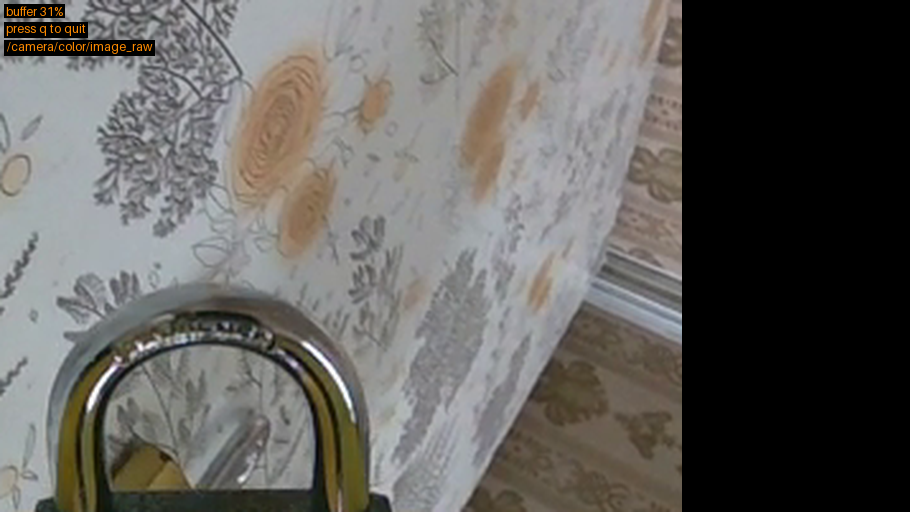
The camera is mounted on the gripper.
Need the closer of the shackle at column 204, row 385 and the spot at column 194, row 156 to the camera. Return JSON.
{"estimate": "spot at column 194, row 156"}
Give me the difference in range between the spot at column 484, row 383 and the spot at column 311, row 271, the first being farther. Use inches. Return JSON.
{"estimate_in": 13.5}
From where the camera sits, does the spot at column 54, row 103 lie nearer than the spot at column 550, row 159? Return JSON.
{"estimate": true}
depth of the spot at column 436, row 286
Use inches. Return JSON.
{"estimate_in": 17.5}
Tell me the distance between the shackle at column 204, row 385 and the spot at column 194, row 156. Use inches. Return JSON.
{"estimate_in": 3.2}
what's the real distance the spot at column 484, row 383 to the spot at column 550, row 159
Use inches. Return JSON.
{"estimate_in": 6.7}
